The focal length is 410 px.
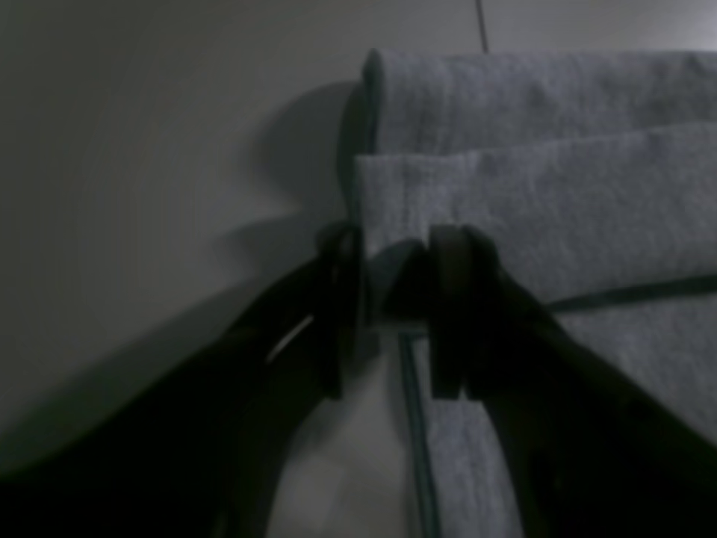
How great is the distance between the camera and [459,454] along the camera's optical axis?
122 mm

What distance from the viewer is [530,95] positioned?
117 mm

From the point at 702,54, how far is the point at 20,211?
0.21 meters

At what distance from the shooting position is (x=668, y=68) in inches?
4.66

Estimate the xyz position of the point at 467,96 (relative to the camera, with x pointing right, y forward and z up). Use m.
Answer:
(0.032, 0.115, 0.050)

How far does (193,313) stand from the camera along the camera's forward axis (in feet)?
0.39

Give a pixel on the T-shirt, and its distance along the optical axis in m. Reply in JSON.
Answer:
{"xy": [629, 202], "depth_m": 0.119}

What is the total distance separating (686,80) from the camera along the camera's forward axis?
11.9cm

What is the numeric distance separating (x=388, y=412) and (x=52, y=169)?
11.7cm

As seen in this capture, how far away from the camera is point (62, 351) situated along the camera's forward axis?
0.388 feet

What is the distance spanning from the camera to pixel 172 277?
12.0 cm

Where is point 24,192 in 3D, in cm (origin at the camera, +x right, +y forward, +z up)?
(-9.0, 12.1, 2.1)

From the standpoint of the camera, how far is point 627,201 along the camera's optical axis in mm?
119

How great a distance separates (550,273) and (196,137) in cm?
11.1
